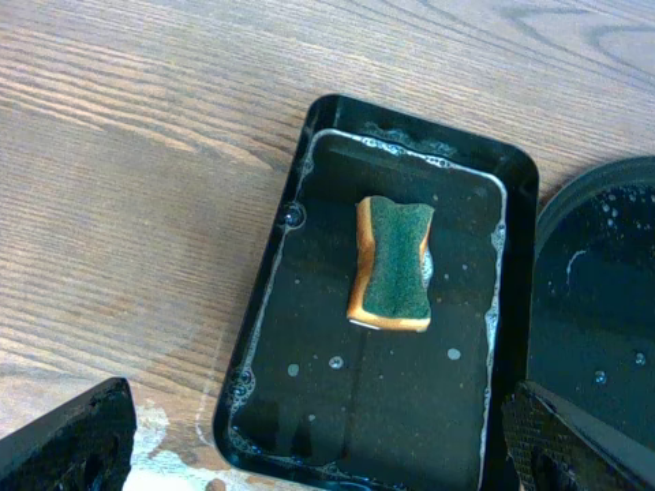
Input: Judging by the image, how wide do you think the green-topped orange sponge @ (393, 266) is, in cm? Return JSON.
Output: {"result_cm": 4.8}
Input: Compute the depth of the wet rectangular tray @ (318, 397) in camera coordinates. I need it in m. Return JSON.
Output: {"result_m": 0.295}
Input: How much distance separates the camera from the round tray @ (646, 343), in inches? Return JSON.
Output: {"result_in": 13.6}
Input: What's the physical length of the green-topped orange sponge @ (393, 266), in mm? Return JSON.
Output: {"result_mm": 91}
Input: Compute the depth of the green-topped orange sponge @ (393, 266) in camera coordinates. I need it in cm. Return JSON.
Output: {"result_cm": 30.5}
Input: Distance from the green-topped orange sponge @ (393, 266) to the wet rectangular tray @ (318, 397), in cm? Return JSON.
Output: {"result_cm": 10.1}
